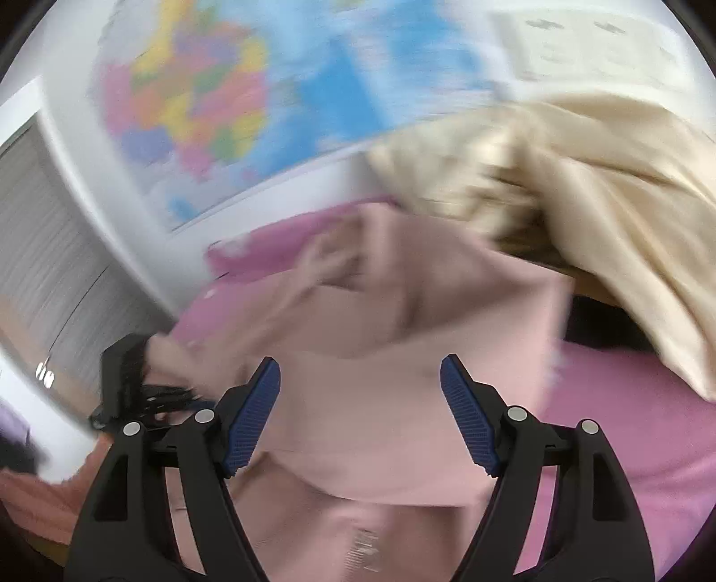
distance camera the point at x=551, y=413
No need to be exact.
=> The camera is 15 centimeters from the point at x=551, y=413.
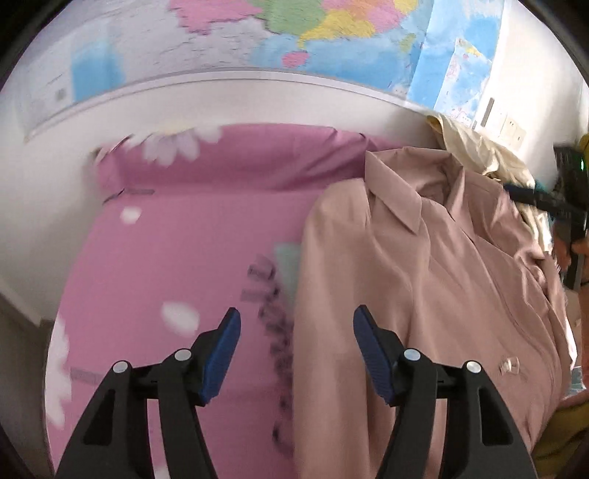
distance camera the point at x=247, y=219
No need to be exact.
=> The camera is 24 centimeters from the point at x=247, y=219.
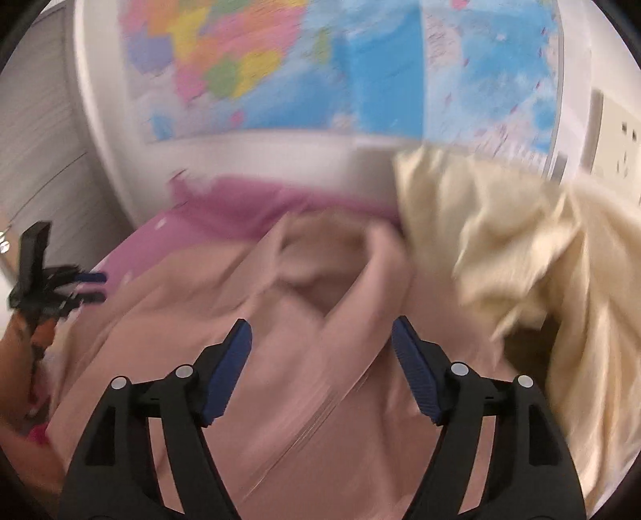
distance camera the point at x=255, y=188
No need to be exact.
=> The camera is 38 centimeters from the point at x=255, y=188.
